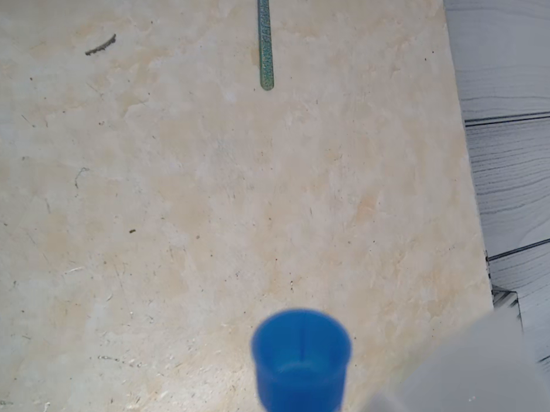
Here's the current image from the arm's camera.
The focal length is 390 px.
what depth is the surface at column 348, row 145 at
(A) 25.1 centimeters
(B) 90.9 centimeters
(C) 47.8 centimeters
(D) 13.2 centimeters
(C)
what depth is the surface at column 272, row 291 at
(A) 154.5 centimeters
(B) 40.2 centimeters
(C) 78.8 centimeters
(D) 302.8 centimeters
(B)
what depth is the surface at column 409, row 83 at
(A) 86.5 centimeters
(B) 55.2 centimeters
(B)
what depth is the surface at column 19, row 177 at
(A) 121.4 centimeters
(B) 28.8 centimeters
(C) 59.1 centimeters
(B)
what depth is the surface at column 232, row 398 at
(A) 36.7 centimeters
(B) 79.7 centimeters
(A)
